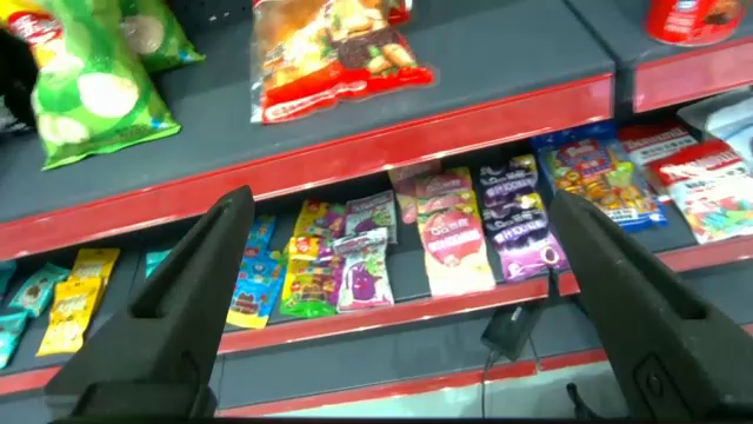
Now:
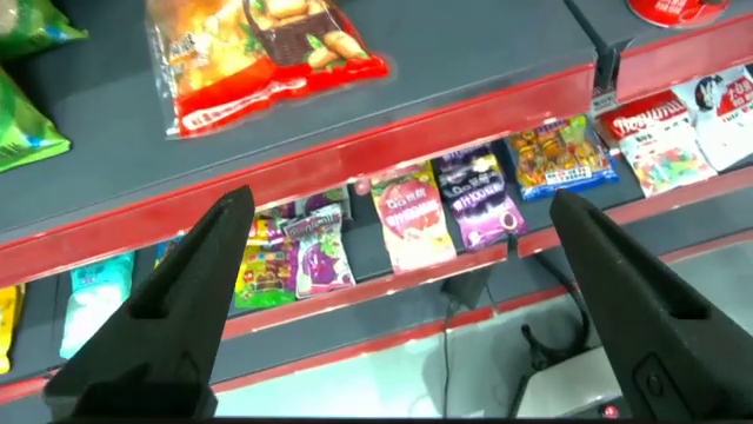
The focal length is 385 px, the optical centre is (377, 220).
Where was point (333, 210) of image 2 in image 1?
[380, 233]
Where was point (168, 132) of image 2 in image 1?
[253, 120]
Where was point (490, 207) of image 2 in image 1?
[531, 242]
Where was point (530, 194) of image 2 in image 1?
hidden
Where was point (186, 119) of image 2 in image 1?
[268, 111]
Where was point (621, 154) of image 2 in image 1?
[671, 201]
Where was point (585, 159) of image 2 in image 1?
[631, 201]
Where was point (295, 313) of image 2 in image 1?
[334, 328]
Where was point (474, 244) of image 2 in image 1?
[514, 276]
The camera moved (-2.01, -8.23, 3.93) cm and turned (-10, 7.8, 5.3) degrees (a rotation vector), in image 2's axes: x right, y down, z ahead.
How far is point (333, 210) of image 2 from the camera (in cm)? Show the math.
In image 1: (380, 233)
Lens distortion: small
With the camera's turn undone = (380, 233) rotated by (10, -7.8, -5.3) degrees = (325, 167)
Parallax in y = 167 - 210 = -43 px
Pixels from centre = 167 - 220 = -53 px
Depth = (focal length × move down - pixels from centre × move ahead) / parallax = (385 × (-8.23) - (-53) × 3.93) / (-43) = (-3168.55 - (-208.29)) / (-43) = -2960.26 / (-43) = 68.8 cm
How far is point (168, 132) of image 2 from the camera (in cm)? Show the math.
In image 1: (253, 120)
Lens distortion: small
With the camera's turn undone = (253, 120) rotated by (10, -7.8, -5.3) degrees = (168, 52)
Parallax in y = 52 - 132 = -80 px
Pixels from centre = 52 - 220 = -168 px
Depth = (focal length × move down - pixels from centre × move ahead) / parallax = (385 × (-8.23) - (-168) × 3.93) / (-80) = (-3168.55 - (-660.24)) / (-80) = -2508.31 / (-80) = 31.4 cm
